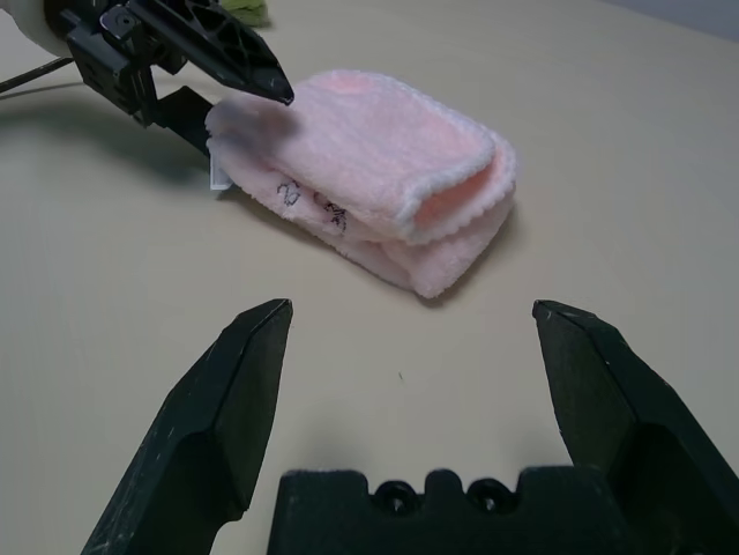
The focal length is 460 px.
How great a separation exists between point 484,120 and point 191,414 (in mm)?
377

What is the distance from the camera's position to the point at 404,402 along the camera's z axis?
0.176 meters

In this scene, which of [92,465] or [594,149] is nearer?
[92,465]

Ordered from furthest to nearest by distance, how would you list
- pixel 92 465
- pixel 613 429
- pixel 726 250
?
pixel 726 250
pixel 92 465
pixel 613 429

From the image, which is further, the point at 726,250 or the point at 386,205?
the point at 726,250

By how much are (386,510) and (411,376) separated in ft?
0.414

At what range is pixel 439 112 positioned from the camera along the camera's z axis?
10.61 inches

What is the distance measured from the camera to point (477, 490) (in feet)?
0.206

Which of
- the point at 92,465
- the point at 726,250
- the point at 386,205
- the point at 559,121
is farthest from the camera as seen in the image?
the point at 559,121

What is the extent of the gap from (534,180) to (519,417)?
202 mm

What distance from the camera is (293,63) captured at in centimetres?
43.8

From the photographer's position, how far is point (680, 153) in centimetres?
40.2

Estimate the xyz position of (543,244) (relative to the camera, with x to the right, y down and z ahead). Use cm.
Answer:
(10.6, -2.0, 26.7)

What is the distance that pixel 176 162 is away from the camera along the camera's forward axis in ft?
0.921

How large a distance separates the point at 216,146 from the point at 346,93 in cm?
9.1

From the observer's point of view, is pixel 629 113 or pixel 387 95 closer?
pixel 387 95

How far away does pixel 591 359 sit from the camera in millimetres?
94

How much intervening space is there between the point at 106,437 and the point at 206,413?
0.097m

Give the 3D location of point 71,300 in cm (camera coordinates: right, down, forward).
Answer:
(-12.5, 0.9, 19.1)

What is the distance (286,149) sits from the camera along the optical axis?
0.245 m

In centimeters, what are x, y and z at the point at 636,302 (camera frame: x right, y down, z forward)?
(14.6, 1.2, 24.0)

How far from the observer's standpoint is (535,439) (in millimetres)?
172

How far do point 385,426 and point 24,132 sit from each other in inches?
11.45
